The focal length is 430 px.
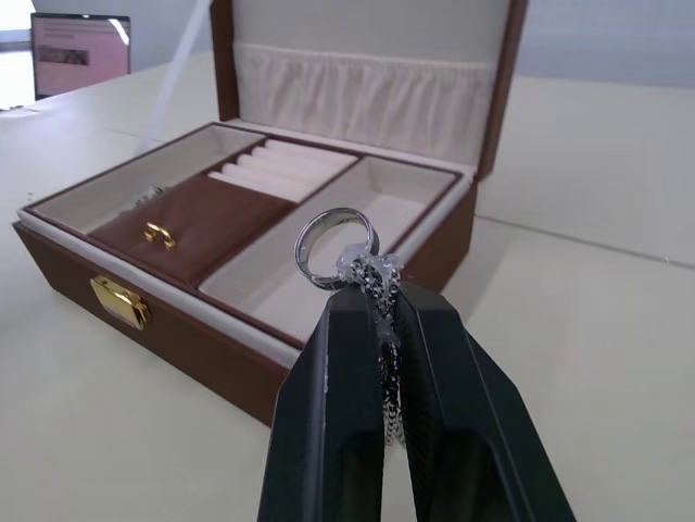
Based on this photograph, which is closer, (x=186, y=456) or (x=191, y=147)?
(x=186, y=456)

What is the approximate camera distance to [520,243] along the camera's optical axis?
28.6cm

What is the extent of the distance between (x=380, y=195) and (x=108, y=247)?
0.158 metres

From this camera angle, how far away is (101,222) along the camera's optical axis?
0.923 ft

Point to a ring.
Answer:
(333,245)

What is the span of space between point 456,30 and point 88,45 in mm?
1105

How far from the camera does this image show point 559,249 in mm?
277

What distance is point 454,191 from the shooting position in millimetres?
231

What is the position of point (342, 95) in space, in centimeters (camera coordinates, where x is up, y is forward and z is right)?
(11.7, 29.9, -0.2)

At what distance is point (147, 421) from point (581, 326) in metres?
0.222

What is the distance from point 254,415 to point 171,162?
0.208 m

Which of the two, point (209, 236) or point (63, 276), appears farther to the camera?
point (63, 276)

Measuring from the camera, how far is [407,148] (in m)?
0.288

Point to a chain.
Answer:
(382, 285)

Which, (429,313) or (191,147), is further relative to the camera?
(191,147)

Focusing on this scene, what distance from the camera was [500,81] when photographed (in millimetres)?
236

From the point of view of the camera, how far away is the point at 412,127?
281 millimetres

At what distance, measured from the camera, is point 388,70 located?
27.5 centimetres

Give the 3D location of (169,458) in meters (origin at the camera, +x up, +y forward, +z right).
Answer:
(-0.085, 0.179, -0.075)
